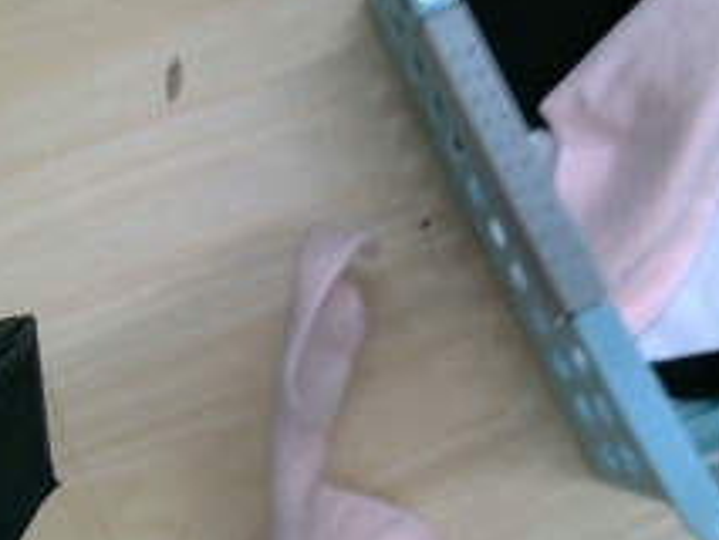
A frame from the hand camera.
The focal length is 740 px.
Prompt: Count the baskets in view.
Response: There is one basket.

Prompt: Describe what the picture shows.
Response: A blurry view of a light wooden surface shows a pale pink piece of fabric lying beside a blue and grey plastic basket that holds more pink and white fabric, with a black object at the left edge.

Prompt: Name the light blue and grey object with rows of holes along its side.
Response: It is a plastic basket.

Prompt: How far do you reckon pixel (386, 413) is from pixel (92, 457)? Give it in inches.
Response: 4

